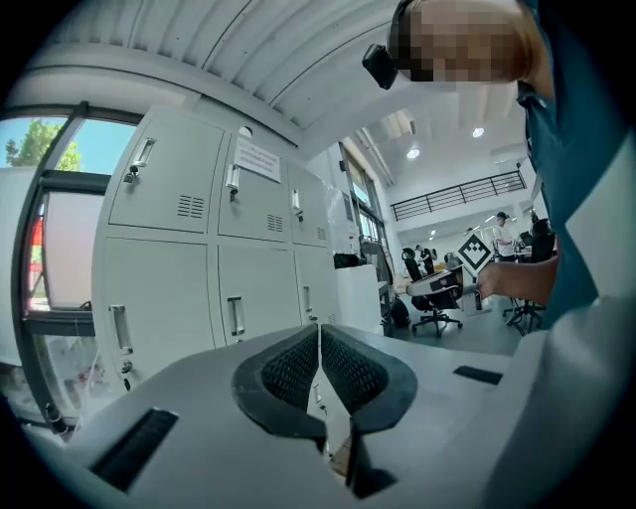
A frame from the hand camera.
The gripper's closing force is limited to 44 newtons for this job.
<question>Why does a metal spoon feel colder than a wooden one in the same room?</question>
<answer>Metal conducts heat away from your hand faster than wood does.</answer>
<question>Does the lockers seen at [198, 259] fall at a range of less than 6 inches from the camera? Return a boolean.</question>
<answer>false</answer>
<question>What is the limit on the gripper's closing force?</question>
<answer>44 newtons</answer>
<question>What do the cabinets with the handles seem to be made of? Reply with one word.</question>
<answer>Metal</answer>
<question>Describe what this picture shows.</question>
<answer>A wide-angle view over a gripper shows pale lockers by a window, a person in a teal shirt on the right, and an office area with chairs and people in the background.</answer>
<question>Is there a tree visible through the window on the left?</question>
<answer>Yes, a green tree can be seen through the window.</answer>
